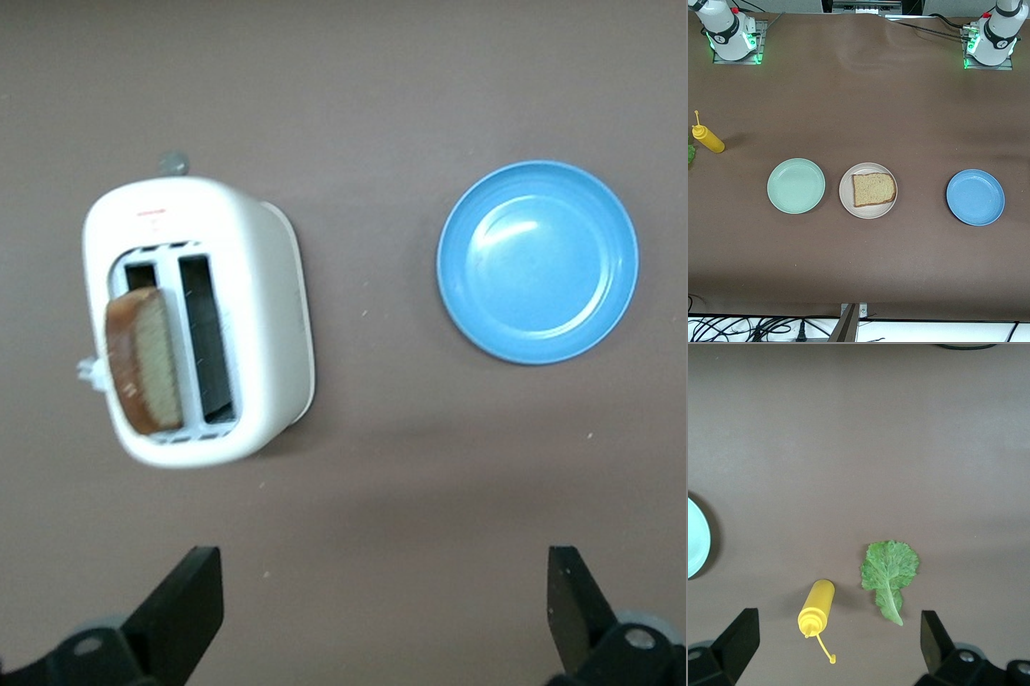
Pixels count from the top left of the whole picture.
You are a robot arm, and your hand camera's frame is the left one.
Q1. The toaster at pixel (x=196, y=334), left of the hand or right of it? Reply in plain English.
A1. Easy: left.

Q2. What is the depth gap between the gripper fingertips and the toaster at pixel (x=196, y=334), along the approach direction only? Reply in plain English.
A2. Approximately 27.4 centimeters.

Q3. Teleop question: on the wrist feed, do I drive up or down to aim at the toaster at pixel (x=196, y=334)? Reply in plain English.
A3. In the picture, up.

